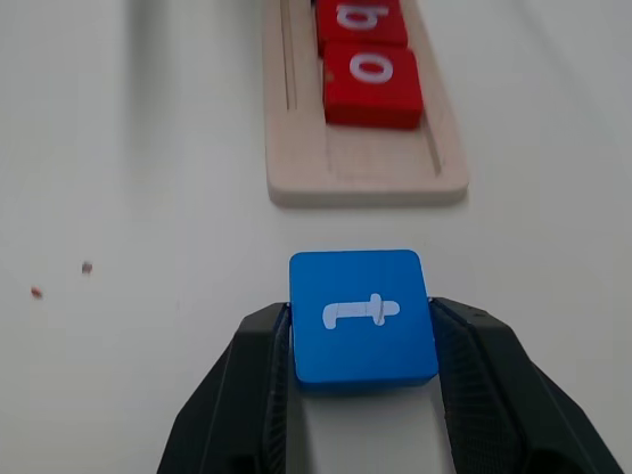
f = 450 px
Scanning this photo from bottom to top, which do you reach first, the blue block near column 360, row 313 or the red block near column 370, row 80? the blue block
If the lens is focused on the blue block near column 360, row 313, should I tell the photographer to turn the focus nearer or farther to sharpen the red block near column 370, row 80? farther
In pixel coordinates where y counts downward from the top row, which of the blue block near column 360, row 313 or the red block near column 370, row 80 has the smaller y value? the red block
